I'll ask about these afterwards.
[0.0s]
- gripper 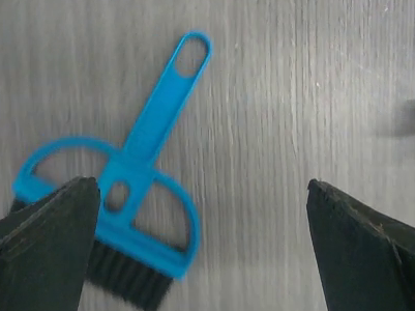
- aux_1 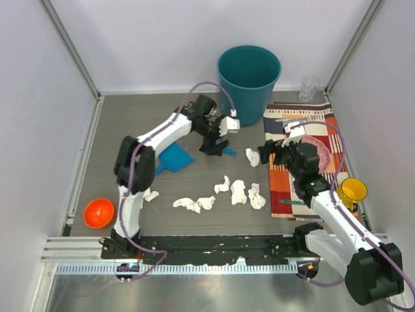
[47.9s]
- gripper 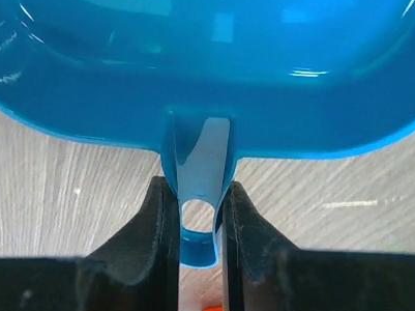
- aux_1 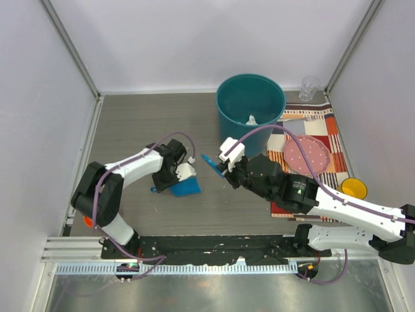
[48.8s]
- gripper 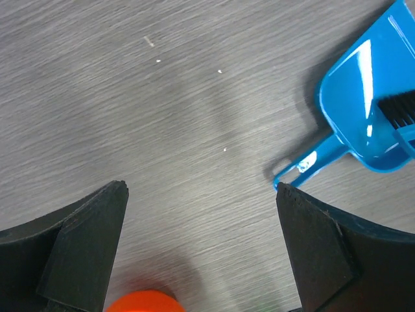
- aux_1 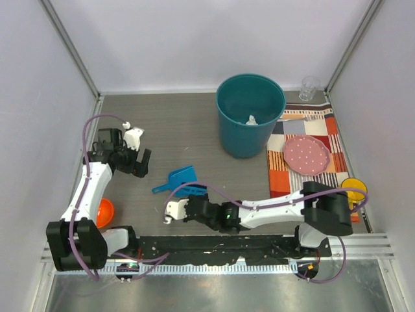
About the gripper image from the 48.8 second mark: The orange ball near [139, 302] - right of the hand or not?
No
